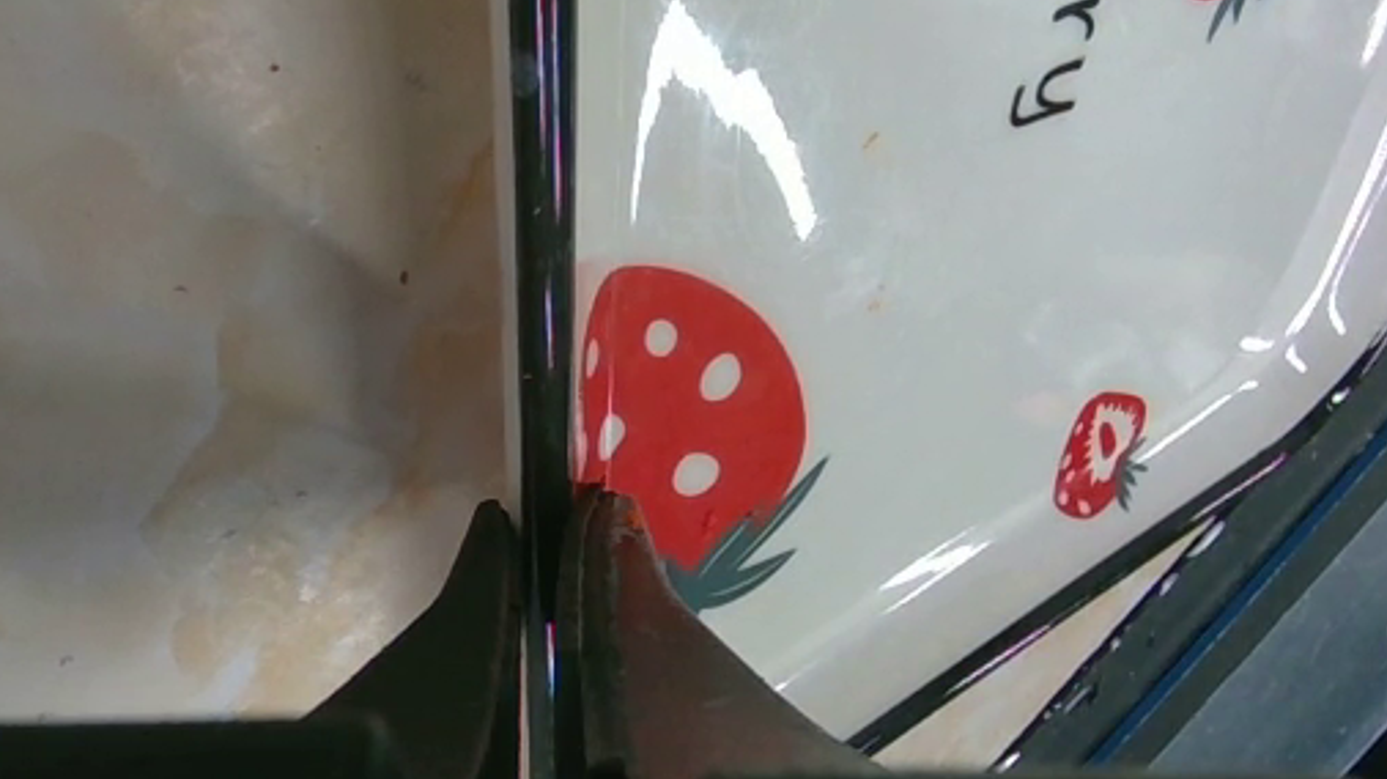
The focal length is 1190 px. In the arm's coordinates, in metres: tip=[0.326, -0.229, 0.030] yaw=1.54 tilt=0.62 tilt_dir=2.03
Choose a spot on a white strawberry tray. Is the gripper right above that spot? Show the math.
White strawberry tray: at (1056, 45)
Where the gripper would land: (501, 459)
Error right in the image ≈ 0.092 m
Error up in the image ≈ 0.043 m
Image right, in the arm's axes = (cos(yaw), sin(yaw)) = (cos(1.54), sin(1.54)) = (0.031, 1.000)
Image up, in the arm's axes = (-sin(yaw), cos(yaw)) = (-1.000, 0.031)
Move = error right × image right + error up × image up = 0.092 × (0.031, 1.000) + 0.043 × (-1.000, 0.031) = (-0.040, 0.093) m
Target = tip + move = (0.326, -0.229) + (-0.040, 0.093) = (0.286, -0.136) m
Length of the move = √((-0.040)² + 0.093²) = 0.101 m
Lined up (within 0.02 m)? 0.101 ≥ 0.02, so no
